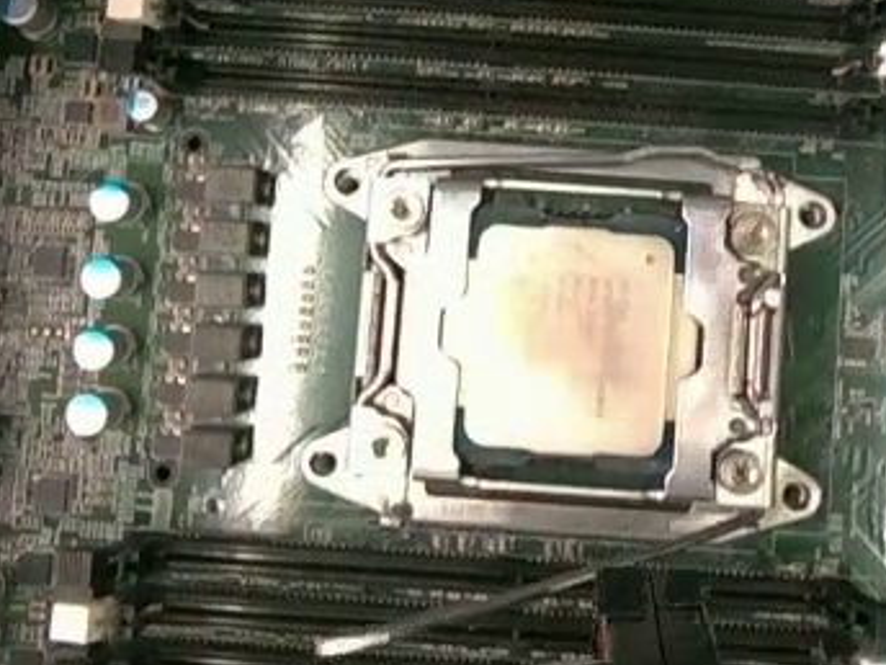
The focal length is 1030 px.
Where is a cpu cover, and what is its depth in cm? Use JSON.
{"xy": [415, 346], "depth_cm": 19.8}
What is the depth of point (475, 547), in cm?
20.0
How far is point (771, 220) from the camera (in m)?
0.202
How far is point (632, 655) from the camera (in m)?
0.127
